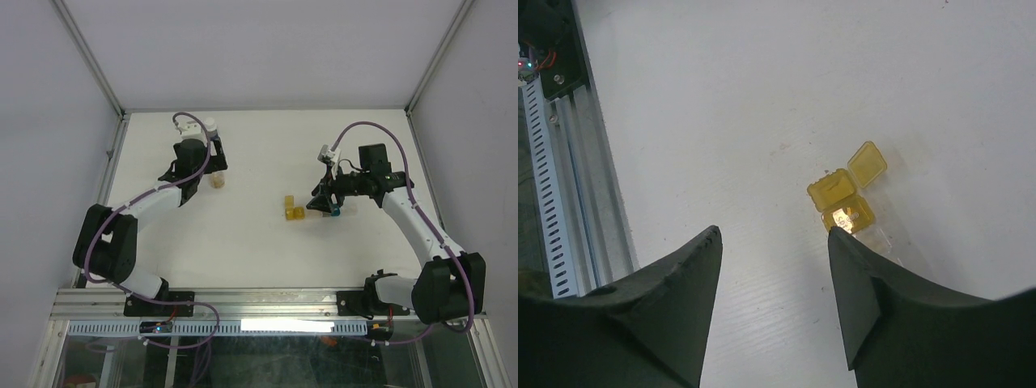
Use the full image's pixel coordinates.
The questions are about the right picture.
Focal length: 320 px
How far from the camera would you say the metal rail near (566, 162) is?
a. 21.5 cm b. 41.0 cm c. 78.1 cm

b

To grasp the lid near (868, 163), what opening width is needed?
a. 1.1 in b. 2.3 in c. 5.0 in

a

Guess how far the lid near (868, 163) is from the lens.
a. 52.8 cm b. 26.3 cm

b

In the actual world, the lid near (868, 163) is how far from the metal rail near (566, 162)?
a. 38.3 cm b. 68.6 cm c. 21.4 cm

a

